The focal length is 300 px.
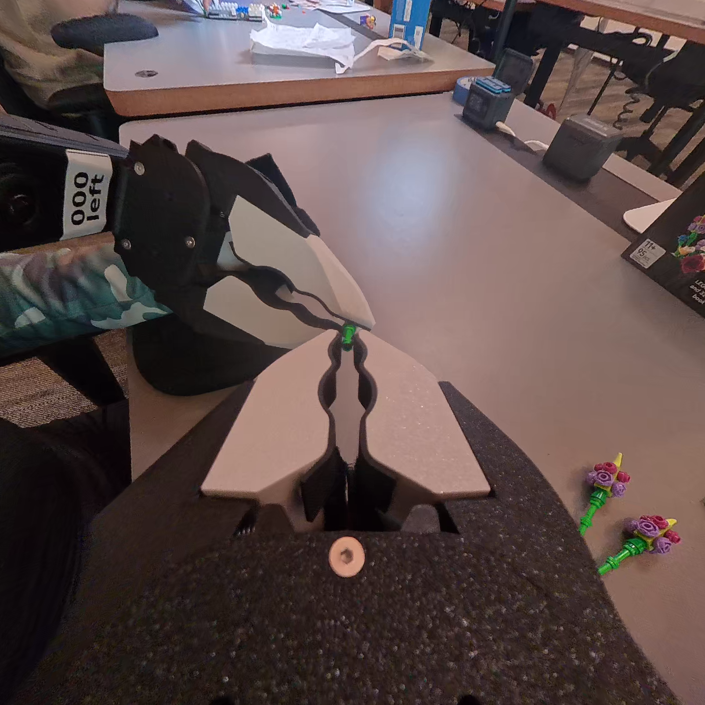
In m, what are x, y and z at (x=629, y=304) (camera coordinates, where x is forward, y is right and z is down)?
(0.309, 0.289, -0.050)

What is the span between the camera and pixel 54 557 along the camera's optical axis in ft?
0.64

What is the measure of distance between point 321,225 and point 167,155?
0.23 metres

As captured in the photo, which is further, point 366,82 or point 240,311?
point 366,82

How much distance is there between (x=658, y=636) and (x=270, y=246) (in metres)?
0.30

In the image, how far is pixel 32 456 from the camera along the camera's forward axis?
0.22 metres

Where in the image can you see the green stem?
[348, 332]

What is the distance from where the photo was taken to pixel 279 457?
2.78 inches

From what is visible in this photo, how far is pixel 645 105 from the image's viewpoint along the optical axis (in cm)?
216.5

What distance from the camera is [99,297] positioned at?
22.3cm

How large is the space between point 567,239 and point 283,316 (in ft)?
1.27

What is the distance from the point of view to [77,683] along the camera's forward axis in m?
0.04

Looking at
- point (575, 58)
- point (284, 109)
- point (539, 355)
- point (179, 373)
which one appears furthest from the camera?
point (575, 58)

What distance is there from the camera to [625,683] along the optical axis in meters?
0.04

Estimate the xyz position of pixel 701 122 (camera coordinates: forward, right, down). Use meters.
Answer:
(1.020, 1.204, -0.795)

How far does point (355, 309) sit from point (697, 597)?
263 millimetres

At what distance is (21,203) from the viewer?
0.353ft

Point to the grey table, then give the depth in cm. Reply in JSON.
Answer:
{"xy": [458, 267], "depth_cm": 32.6}

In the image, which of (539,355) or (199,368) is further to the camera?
(539,355)
